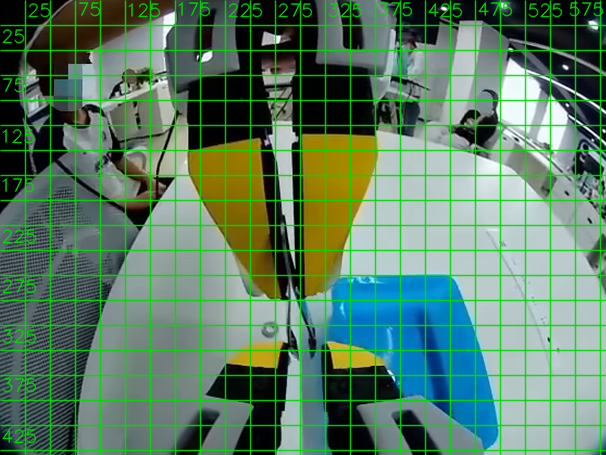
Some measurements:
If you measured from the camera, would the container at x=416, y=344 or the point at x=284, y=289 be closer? The point at x=284, y=289 is nearer.
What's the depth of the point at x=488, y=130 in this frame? Close to 1469 mm.
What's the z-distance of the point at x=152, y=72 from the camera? Maybe 2377 mm.
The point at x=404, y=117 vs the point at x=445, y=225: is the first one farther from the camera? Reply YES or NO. YES
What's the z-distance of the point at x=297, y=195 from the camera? The depth is 62 mm.
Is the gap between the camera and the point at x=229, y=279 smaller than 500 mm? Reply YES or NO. YES
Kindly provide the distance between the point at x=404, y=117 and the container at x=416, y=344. Around 2602 mm.
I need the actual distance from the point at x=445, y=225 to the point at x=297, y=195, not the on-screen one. Looks like 355 mm.
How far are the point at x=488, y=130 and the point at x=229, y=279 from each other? 2346 mm or so.
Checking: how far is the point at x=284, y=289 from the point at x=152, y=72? Just about 4037 mm.
